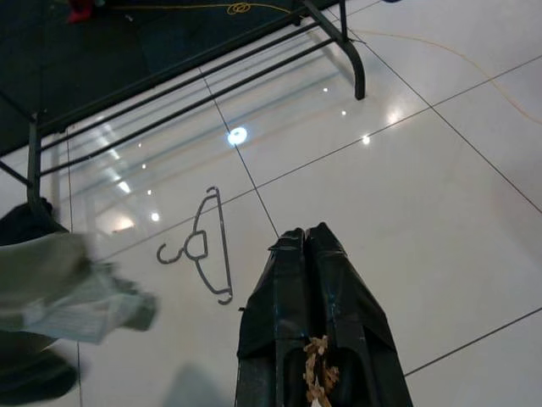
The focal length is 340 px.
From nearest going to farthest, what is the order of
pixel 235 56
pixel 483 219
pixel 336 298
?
pixel 336 298
pixel 483 219
pixel 235 56

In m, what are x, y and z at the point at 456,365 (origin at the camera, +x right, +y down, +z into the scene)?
(0.353, 0.312, 0.650)

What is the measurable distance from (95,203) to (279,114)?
0.61 meters

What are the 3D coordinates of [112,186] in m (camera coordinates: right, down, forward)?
(-0.483, -0.042, 1.040)

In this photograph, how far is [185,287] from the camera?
0.83 m

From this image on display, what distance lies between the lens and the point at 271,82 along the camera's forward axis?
1134mm

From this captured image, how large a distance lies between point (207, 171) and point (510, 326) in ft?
2.61

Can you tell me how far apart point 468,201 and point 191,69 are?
1007 millimetres

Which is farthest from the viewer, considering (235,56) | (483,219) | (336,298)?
(235,56)

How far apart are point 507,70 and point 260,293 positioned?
1187 millimetres

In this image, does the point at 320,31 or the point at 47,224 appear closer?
the point at 47,224

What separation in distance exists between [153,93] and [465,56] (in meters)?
1.03

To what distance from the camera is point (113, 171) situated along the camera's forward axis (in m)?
1.07

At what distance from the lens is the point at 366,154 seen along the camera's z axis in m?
0.92

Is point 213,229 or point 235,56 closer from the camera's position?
point 213,229

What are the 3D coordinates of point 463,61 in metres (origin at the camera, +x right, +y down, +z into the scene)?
(0.575, -0.416, 1.020)

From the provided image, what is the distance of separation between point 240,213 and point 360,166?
1.107 feet

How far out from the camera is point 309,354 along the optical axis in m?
0.06

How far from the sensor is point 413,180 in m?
0.86

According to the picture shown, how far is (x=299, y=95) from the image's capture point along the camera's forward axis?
1077 mm

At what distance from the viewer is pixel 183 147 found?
1064 millimetres

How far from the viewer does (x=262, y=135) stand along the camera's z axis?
1.02m
